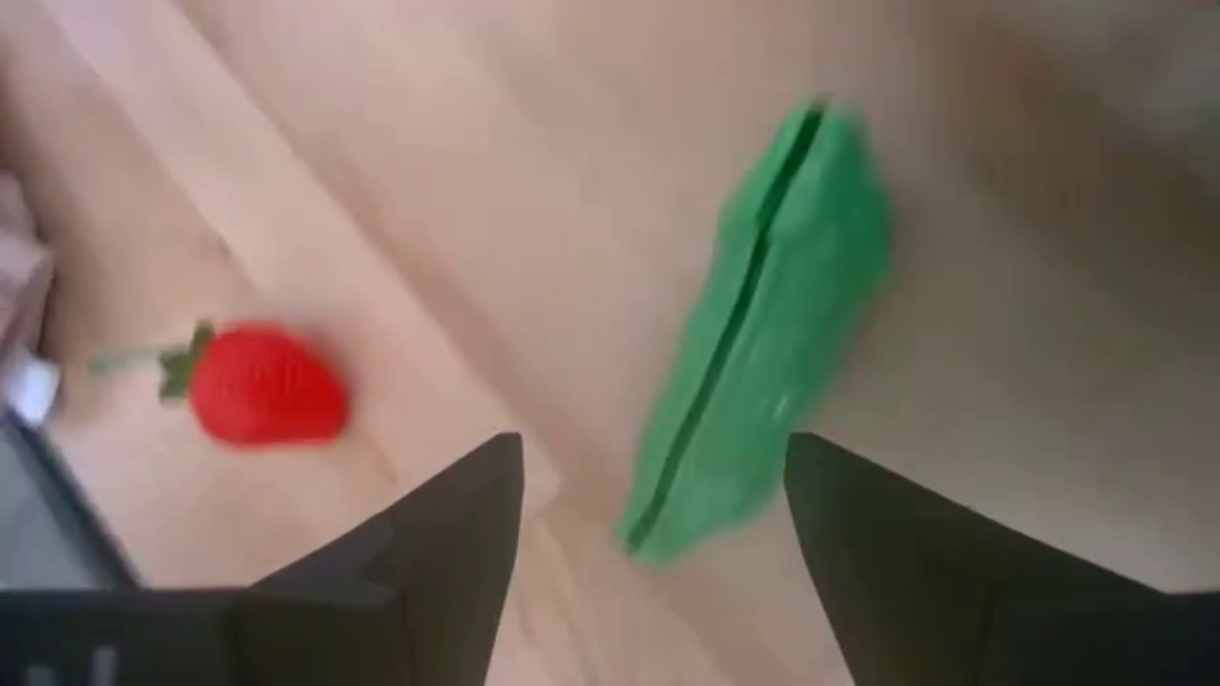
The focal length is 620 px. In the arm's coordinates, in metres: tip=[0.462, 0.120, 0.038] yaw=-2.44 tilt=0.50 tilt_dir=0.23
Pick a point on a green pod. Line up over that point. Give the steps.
Green pod: pixel (763, 324)
Spot straight below the gripper: (694, 429)
Offset right in the picture ~ 0.012 m
Offset up in the picture ~ 0.021 m
Picture right, in the arm's axes = (cos(yaw), sin(yaw)) = (cos(-2.44), sin(-2.44)) = (-0.764, -0.645)
Picture up, in the arm's axes = (-sin(yaw), cos(yaw)) = (0.645, -0.764)
Move = offset right * picture right + offset up * picture up = 0.012 * (-0.764, -0.645) + 0.021 * (0.645, -0.764) = (0.004, -0.024) m
New position = tip + move = (0.462, 0.120) + (0.004, -0.024) = (0.466, 0.096) m
Distance to move = sqrt(0.004**2 + (-0.024)**2) = 0.024 m
Already lined up (within 0.02 m)? 0.024 >= 0.02, so no
